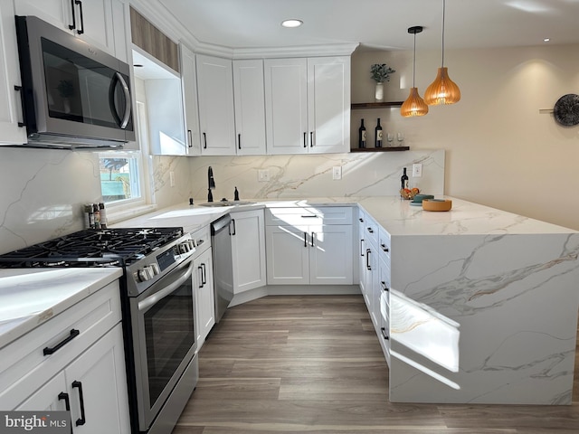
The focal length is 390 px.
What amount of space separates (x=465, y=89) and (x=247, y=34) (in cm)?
230

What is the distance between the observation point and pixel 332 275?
12.4ft

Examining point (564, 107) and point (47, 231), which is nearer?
point (47, 231)

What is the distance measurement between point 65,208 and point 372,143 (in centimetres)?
299

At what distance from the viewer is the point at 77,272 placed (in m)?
1.41

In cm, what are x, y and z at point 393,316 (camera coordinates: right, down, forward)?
(56, 54, 210)

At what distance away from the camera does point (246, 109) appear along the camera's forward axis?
12.7ft

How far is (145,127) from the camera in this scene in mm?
3357

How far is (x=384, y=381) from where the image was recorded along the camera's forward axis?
7.59 ft

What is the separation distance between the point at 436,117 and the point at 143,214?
3048mm

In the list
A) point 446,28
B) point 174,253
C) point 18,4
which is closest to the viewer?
point 18,4

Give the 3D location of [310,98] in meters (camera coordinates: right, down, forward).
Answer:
(0.21, -1.17, 3.84)

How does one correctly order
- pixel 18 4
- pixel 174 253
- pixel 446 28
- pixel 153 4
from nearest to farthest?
pixel 18 4, pixel 174 253, pixel 153 4, pixel 446 28

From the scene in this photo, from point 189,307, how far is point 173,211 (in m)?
1.31

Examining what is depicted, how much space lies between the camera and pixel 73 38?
1.59 meters

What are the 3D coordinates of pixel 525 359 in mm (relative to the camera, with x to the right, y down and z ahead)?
(1232, 745, 2035)

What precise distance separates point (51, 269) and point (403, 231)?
1.64 meters

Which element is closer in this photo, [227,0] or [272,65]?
[227,0]

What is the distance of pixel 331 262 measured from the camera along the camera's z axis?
3775 millimetres

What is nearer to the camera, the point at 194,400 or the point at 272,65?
the point at 194,400

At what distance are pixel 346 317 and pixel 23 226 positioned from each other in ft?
7.84

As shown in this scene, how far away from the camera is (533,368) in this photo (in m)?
2.04

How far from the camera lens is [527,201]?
4.13 m
